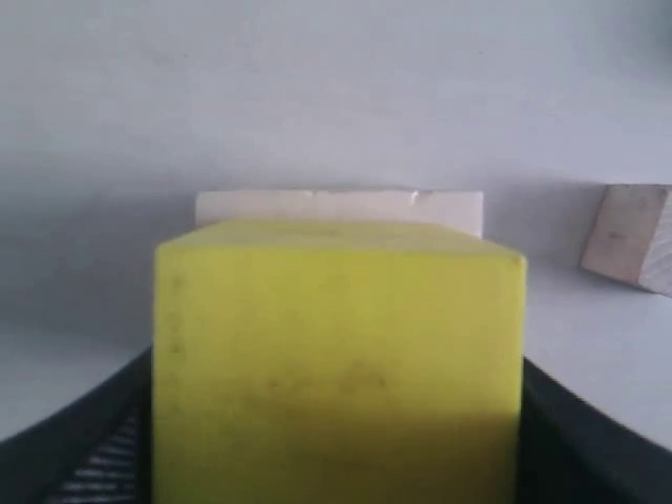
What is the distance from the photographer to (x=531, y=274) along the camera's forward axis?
0.735ft

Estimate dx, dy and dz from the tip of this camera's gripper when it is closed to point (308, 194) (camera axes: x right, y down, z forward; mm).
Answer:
(-9, -41, 24)

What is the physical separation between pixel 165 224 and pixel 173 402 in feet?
0.48

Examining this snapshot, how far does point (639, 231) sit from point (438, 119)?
8.7cm

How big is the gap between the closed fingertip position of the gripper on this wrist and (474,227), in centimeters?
5.5

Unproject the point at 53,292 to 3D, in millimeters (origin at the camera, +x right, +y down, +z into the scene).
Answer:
(-117, 27, 219)

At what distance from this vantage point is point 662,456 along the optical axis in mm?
69

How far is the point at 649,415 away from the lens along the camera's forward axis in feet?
0.76

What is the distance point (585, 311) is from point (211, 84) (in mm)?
186

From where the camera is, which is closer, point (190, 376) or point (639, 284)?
point (190, 376)

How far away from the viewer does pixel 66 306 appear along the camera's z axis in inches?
8.63

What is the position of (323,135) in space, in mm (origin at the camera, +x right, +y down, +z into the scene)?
(-4, -39, 216)

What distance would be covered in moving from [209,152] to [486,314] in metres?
0.16

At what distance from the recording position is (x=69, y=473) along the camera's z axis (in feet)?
0.21

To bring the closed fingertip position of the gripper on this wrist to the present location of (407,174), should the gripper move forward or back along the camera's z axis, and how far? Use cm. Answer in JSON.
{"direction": "forward", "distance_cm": 9.9}

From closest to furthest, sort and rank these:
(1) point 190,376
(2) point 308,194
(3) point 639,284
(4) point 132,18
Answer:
1. (1) point 190,376
2. (2) point 308,194
3. (3) point 639,284
4. (4) point 132,18

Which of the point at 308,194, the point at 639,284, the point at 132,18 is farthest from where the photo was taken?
the point at 132,18

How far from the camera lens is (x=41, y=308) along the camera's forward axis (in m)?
0.22

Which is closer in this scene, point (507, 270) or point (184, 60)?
point (507, 270)

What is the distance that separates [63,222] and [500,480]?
0.20 meters

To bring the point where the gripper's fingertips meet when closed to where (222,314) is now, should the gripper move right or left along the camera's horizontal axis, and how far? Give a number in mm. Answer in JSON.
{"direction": "left", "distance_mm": 19}

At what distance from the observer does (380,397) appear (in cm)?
8.4

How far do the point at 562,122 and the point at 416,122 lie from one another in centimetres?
6.1

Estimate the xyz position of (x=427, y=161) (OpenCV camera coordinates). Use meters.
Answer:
(0.040, -0.029, 0.218)

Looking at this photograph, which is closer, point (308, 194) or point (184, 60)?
point (308, 194)

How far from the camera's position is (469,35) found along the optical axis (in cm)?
21.4

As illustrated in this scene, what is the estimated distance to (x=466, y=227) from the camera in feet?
0.47
